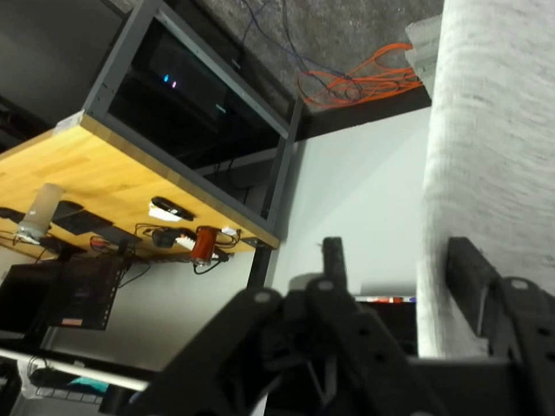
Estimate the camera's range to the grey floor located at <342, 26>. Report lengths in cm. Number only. 175
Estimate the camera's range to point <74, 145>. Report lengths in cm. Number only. 141
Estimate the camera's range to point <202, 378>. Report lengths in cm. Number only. 9
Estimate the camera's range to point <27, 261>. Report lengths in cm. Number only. 290
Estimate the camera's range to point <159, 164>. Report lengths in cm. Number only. 146
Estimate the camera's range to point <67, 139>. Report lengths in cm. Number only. 138
